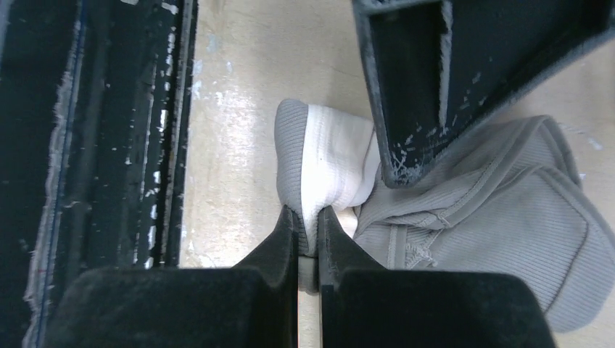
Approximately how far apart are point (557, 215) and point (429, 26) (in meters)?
0.129

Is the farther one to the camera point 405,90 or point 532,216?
point 532,216

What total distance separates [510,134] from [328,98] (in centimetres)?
10.2

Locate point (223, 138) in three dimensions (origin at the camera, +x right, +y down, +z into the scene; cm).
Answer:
(-5.5, -2.5, 19.3)

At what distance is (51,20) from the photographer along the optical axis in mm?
201

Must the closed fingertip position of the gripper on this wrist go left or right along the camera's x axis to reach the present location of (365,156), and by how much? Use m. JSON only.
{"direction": "right", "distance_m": 0.027}

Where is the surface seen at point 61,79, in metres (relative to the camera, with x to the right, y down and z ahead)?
(-0.159, -0.063, 0.196)

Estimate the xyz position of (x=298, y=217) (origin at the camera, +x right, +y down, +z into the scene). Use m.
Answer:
(-0.006, 0.015, 0.125)

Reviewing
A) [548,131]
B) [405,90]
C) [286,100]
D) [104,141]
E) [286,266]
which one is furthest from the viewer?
[104,141]

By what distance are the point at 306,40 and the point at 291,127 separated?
0.277ft

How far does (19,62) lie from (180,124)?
0.112m

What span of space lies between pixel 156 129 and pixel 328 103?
107mm

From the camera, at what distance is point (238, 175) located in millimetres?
190

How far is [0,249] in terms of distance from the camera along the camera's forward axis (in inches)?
7.25

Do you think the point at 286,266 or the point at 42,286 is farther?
the point at 42,286

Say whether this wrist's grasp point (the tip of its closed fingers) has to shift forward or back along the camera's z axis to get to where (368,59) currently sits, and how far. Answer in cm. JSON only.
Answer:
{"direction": "back", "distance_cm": 5.5}

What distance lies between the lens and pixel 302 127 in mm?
141

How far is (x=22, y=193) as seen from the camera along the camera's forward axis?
188mm

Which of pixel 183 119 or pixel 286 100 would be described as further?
pixel 183 119

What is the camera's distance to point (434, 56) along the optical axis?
0.095m

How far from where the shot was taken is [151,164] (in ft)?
0.625

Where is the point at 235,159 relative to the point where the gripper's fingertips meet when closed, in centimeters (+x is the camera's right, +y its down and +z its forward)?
(-4.6, -2.7, 4.2)

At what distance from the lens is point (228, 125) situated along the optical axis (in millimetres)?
194

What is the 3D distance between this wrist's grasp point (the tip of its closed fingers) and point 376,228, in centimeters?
4.0

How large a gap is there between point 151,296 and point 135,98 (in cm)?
19.9

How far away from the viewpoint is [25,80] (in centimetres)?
19.7

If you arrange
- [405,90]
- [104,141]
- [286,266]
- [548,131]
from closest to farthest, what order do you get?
1. [286,266]
2. [405,90]
3. [548,131]
4. [104,141]
